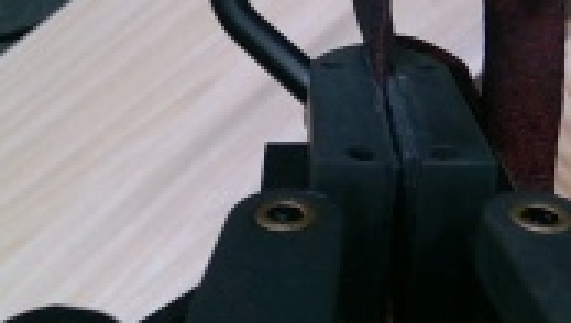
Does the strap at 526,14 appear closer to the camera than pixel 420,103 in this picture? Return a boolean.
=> false
